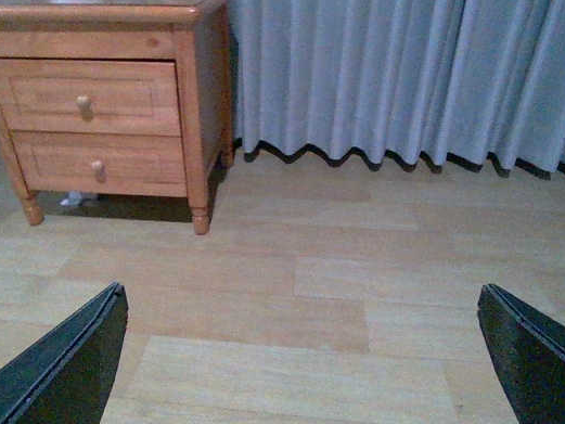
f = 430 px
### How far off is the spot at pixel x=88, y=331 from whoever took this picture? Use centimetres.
Approx. 8.1 centimetres

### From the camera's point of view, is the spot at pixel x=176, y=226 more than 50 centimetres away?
Yes

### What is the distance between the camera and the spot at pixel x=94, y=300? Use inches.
Approx. 3.5 inches

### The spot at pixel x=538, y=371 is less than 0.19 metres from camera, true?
Yes

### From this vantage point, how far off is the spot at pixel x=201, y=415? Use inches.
Approx. 25.5 inches

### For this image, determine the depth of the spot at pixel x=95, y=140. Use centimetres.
Approx. 87.6 centimetres

